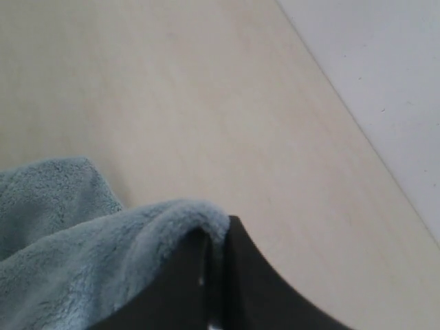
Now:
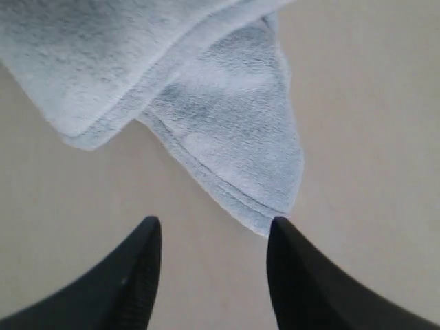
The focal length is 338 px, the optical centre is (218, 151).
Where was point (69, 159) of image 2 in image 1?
out of view
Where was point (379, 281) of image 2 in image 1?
out of view
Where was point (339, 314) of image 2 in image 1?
on the gripper
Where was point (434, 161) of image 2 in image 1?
hidden
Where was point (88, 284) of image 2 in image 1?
on the gripper
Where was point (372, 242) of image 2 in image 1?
out of view
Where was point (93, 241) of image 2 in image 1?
out of view
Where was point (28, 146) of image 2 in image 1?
out of view
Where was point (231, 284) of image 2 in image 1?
out of view
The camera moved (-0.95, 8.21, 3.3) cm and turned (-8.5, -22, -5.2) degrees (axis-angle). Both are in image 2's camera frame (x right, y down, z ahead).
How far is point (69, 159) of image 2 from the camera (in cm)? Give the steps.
Same point in image 1: out of view, so can't triangulate
Depth: about 30.5 cm
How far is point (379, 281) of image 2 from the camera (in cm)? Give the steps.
Same point in image 1: out of view, so can't triangulate
Depth: about 27.5 cm
